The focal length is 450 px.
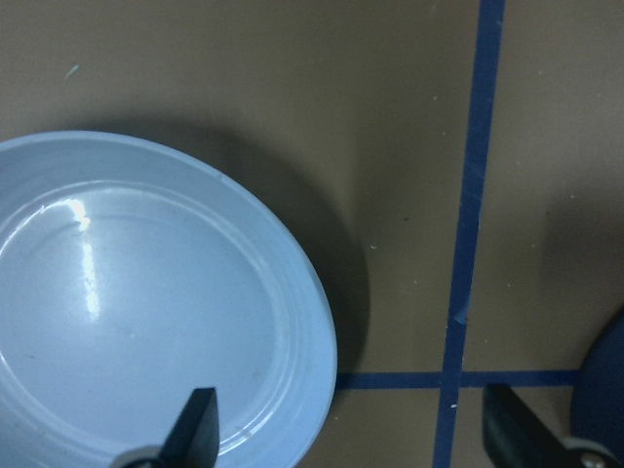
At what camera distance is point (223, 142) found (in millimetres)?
195

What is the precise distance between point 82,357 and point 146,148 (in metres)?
0.12

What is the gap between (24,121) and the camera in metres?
0.19

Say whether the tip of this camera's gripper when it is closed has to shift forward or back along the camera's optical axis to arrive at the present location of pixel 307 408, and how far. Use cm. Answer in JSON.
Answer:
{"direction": "forward", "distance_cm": 5.5}

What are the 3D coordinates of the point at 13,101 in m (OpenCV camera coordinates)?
(-0.129, -0.055, 0.189)

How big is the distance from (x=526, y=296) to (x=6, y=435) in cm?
27.3

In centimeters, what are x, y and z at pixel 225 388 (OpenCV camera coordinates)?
(-4.7, 8.1, 23.1)

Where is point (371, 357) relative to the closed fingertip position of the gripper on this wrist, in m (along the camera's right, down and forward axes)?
(0.017, 0.004, 0.069)

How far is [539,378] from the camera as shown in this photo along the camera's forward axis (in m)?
0.23

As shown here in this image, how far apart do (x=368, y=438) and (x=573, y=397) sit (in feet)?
0.36

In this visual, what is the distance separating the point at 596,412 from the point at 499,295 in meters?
0.08

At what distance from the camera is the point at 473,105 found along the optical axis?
0.623 feet

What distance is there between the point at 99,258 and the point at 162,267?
0.094 feet

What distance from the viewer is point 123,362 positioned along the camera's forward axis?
0.743ft

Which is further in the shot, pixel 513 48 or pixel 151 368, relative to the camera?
pixel 151 368

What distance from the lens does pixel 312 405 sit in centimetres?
21.2

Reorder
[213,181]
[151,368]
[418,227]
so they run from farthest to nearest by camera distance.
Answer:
[151,368] > [418,227] > [213,181]

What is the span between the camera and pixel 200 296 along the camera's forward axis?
0.704ft

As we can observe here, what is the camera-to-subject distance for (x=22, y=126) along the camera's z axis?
0.19 m

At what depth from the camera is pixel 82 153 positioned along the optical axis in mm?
180

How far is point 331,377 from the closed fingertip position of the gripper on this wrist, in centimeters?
4.0

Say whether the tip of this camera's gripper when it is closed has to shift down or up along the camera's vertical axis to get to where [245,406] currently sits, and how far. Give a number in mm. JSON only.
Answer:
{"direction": "down", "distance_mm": 31}

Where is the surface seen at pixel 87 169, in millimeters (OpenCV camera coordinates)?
(-96, -26, 188)

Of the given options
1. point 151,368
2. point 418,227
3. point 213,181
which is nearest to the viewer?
point 213,181

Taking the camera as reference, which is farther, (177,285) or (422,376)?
(422,376)

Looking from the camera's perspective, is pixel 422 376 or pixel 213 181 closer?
pixel 213 181

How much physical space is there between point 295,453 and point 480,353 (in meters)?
0.10
